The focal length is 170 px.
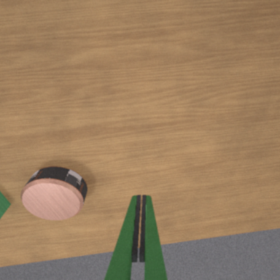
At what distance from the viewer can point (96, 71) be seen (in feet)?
0.672

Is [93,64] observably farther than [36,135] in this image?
No

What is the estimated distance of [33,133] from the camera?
24.2 cm

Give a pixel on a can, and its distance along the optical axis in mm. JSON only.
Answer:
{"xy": [55, 193], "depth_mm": 250}

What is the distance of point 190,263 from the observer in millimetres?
2208

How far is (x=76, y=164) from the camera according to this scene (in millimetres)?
269

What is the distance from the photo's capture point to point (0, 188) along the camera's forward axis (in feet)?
0.941

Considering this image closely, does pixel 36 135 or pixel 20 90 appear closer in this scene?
pixel 20 90

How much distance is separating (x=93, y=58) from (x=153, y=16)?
0.078 m

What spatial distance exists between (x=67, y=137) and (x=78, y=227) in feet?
0.649

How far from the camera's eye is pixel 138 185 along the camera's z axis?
11.67 inches

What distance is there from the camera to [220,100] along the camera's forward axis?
0.741ft

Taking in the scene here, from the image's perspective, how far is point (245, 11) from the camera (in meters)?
0.178

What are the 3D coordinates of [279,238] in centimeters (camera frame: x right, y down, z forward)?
(171.4, 121.8, 204.1)

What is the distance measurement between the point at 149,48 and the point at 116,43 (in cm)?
3.7

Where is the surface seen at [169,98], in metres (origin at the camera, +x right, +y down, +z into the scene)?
(0.038, -0.054, 0.223)

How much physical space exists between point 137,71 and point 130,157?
123 mm
